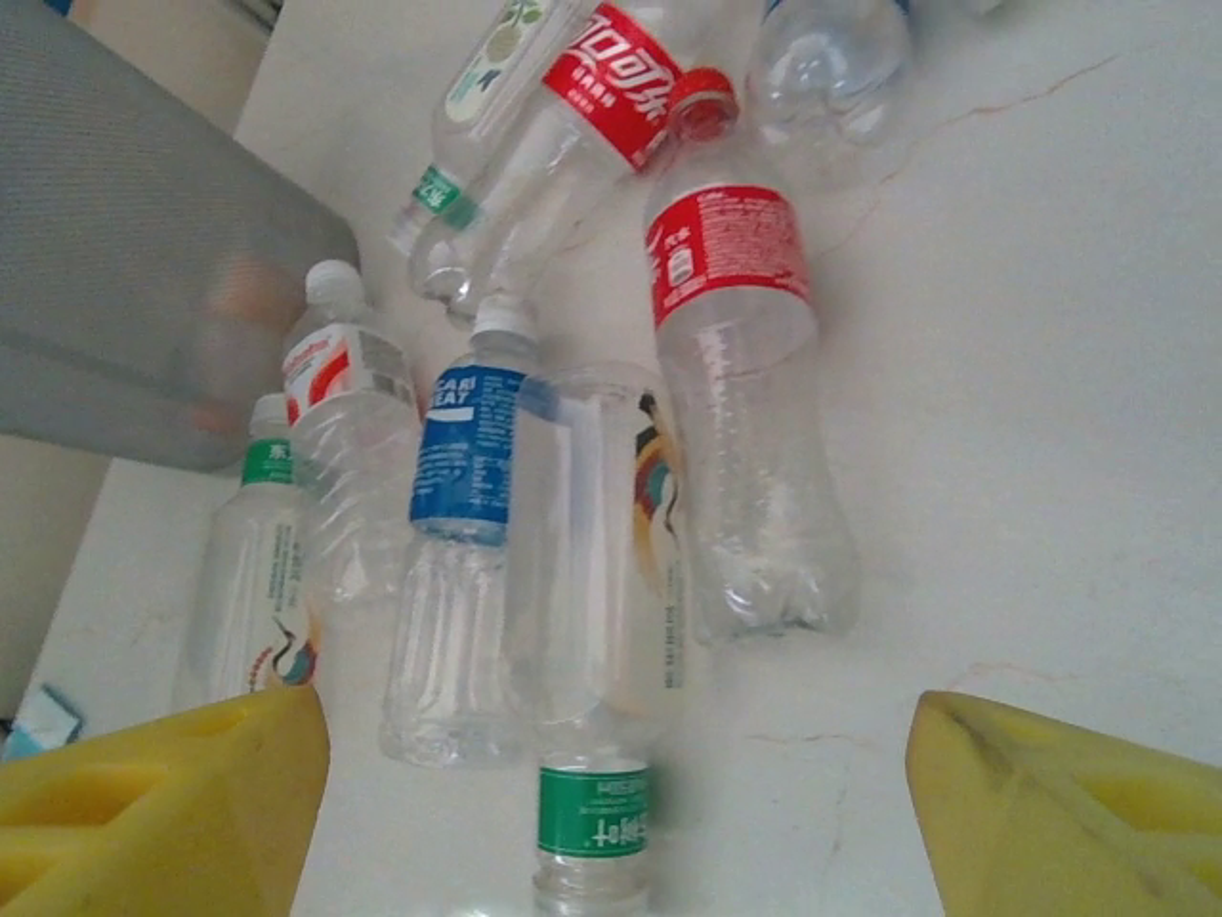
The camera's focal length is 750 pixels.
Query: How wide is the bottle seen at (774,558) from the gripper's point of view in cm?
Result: 5.7 cm
